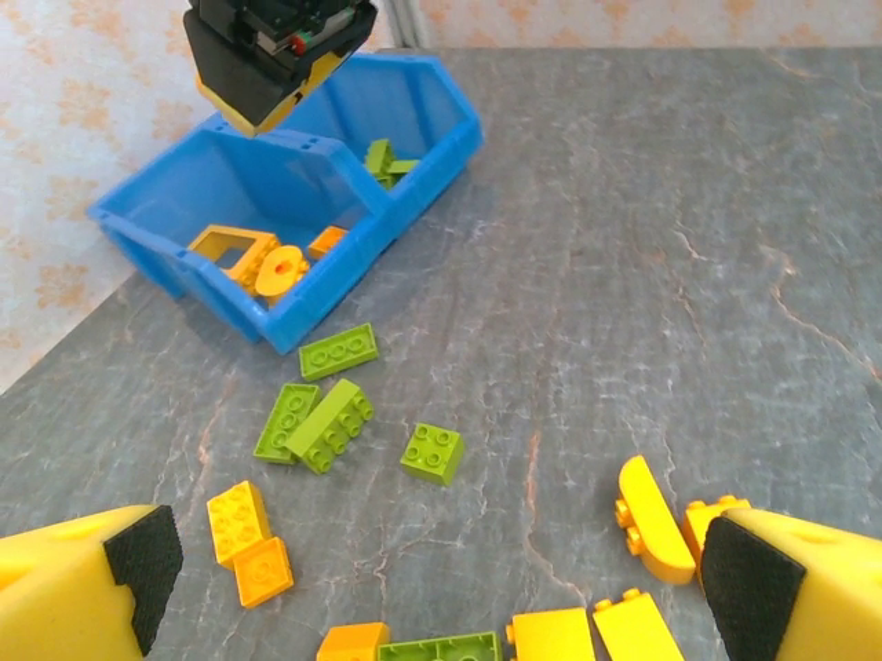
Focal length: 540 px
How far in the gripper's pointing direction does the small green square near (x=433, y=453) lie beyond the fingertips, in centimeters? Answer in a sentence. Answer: Projected onto the approach axis, the distance from the fingertips to the small green square near (x=433, y=453) comes to 21.3 cm.
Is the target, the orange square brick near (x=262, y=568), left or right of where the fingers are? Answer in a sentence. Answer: The lateral correction needed for the orange square brick near (x=262, y=568) is to the left.
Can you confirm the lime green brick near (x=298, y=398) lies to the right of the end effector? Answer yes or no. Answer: No.
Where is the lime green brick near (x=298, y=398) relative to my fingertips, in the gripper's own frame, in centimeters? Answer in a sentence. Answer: The fingertips will meet the lime green brick near (x=298, y=398) after a gripper-frame move of 11.3 cm to the left, 16.1 cm down and 29.0 cm forward.
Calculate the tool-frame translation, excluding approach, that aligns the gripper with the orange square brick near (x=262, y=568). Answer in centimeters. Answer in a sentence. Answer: In the tool frame, pointing the fingers straight at the orange square brick near (x=262, y=568) calls for a shift of 11.3 cm to the left and 21.2 cm down.
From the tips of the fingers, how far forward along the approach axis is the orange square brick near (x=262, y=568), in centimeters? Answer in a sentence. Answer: Along where the gripper points, the separation between its tips and the orange square brick near (x=262, y=568) is 17.2 cm.
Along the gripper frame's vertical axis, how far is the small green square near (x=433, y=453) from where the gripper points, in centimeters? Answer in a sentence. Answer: The up/down offset of the small green square near (x=433, y=453) from the tool axis, in the gripper frame, is 15.3 cm down.
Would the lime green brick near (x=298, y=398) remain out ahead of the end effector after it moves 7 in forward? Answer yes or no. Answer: Yes.
